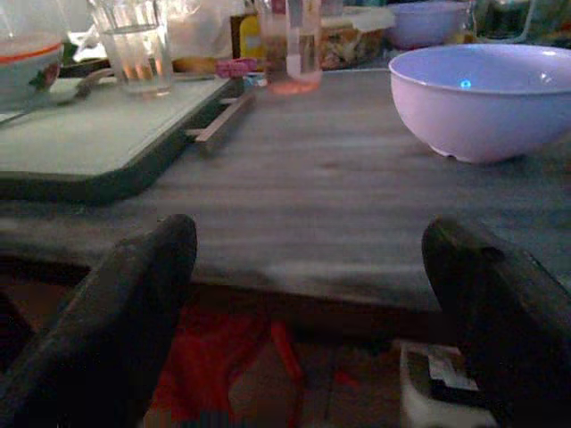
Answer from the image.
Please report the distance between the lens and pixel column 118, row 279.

about 0.064 meters

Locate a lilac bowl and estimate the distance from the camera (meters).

column 482, row 99, 0.207 meters

